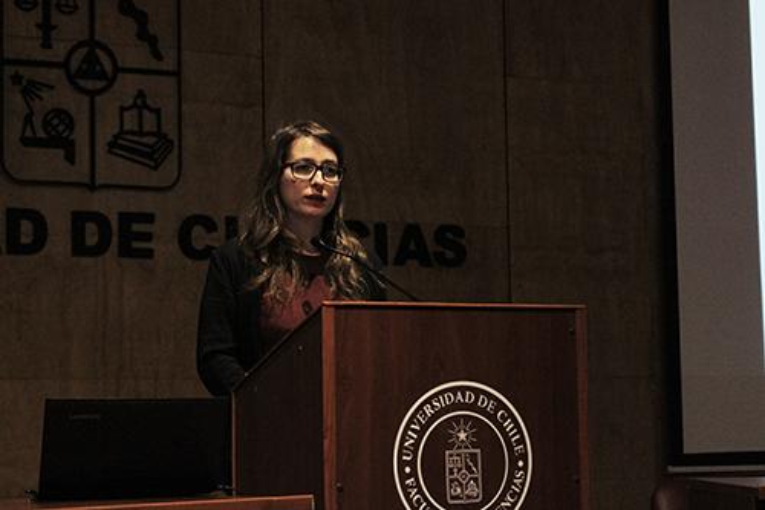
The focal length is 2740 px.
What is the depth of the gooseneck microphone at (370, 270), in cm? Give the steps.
Edges: (314, 239), (420, 299)
Actual size parallel to the image plane: about 26.2 cm
Size in pixels = sqrt((420 - 314)^2 + (299 - 239)^2) = 122 px
Depth = focal length * actual size / size in pixels = 2740 * 26.2 / 122 = 588.4 cm
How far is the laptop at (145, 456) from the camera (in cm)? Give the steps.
Edges: (41, 449), (230, 448)
Actual size parallel to the image plane: about 34.2 cm
Size in pixels = sqrt((230 - 41)^2 + (449 - 448)^2) = 189 px
Depth = focal length * actual size / size in pixels = 2740 * 34.2 / 189 = 495.8 cm
